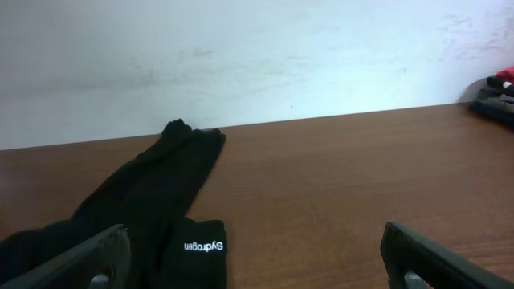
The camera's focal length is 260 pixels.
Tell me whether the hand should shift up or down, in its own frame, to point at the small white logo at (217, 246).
down

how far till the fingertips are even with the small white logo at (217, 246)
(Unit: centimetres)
15.3

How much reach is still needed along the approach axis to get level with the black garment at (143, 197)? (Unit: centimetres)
23.3

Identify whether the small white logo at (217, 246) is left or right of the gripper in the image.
left

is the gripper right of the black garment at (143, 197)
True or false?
true

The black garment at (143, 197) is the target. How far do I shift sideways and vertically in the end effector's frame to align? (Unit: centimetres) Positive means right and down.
(-16.5, 16.2)

